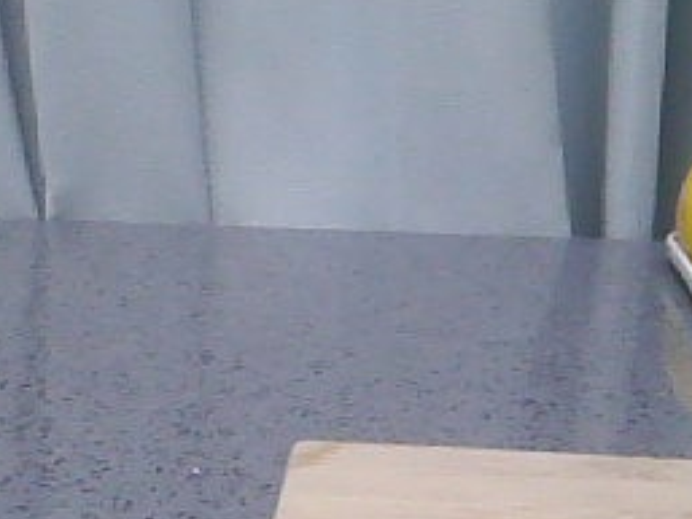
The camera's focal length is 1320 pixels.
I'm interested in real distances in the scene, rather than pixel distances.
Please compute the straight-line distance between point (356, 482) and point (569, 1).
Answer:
approx. 39.3 cm
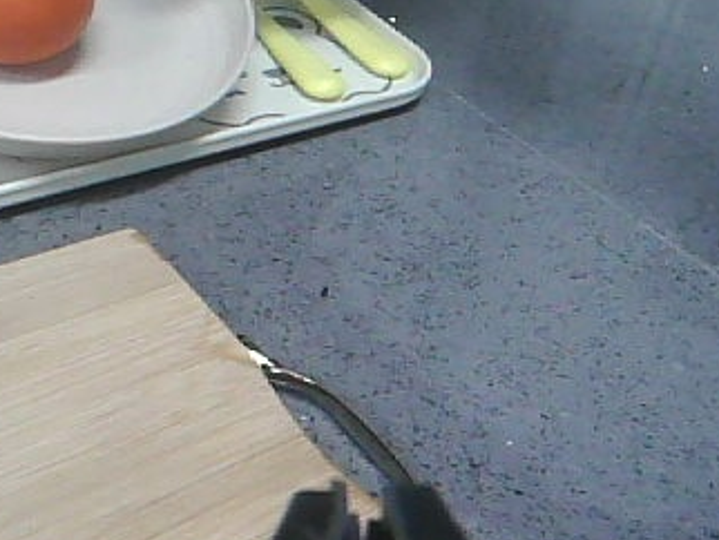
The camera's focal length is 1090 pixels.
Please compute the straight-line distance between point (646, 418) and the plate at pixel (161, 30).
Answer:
approx. 27.4 cm
